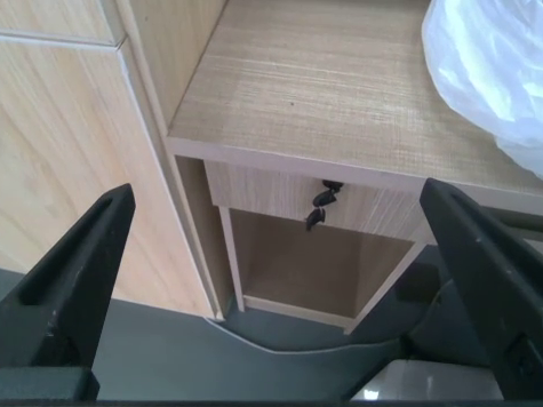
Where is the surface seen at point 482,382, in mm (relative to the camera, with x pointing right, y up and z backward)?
(500, -427, -914)

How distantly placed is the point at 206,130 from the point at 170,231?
0.205 m

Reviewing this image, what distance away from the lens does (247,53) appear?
44.5cm

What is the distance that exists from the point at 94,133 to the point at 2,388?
349 millimetres

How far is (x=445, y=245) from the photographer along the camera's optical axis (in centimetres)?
12.0

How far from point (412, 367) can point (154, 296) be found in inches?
25.34

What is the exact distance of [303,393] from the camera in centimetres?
89.6

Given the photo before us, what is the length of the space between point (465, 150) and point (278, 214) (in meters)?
0.223

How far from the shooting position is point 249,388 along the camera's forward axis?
2.932ft

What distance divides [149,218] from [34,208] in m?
0.187

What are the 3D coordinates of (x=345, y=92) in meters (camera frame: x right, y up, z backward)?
(0.079, 0.122, -0.416)

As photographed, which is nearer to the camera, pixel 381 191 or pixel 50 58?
pixel 50 58

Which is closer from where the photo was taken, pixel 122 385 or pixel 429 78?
pixel 429 78

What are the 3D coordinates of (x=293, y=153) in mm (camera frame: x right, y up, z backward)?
(19, 48, -367)

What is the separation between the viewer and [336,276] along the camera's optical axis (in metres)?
0.920

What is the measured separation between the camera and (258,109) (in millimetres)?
399

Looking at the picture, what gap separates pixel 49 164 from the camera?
16.46 inches

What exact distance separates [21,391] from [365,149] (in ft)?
1.164

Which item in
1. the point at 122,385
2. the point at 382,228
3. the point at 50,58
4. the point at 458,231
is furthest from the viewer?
the point at 122,385

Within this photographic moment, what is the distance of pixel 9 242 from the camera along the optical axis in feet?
2.227

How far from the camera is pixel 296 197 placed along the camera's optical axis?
449 mm

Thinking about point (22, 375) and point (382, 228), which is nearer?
point (22, 375)

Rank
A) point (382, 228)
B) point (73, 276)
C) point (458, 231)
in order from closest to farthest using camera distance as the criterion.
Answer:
point (73, 276)
point (458, 231)
point (382, 228)
